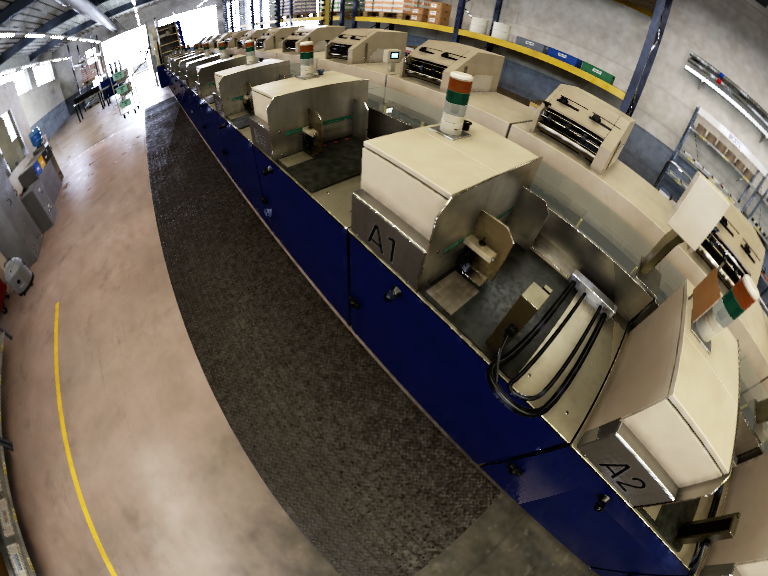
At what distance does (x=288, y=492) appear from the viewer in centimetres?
122.7

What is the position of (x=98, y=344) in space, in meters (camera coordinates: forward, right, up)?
(1.531, -2.291, -0.453)

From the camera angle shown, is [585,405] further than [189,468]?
No

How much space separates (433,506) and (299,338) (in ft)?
4.20

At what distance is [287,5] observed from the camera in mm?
5561

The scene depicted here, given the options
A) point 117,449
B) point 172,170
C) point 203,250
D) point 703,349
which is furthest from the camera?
point 172,170

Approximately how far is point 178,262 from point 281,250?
0.95 m

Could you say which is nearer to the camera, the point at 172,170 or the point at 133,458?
the point at 133,458

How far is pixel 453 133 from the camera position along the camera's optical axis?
965mm

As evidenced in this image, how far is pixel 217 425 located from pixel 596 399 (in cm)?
187.0

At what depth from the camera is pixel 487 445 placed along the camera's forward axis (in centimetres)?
116.1

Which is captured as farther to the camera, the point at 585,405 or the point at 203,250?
the point at 203,250

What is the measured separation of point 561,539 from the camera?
100.7 cm

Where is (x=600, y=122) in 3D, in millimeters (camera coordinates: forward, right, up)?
(1138, 1206, 922)

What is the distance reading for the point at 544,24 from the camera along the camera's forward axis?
2.89 meters

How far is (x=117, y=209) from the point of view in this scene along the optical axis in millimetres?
2505

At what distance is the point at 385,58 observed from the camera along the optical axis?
1901 millimetres

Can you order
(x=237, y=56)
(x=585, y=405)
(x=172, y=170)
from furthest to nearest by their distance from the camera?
(x=172, y=170) > (x=237, y=56) > (x=585, y=405)

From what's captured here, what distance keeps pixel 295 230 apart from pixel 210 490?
1.66 metres

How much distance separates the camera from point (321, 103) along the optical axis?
1.41m

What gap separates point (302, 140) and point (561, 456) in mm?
1940

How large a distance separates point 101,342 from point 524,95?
6628 millimetres

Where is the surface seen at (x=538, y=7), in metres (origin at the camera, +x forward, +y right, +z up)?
(2.732, 2.527, 4.588)
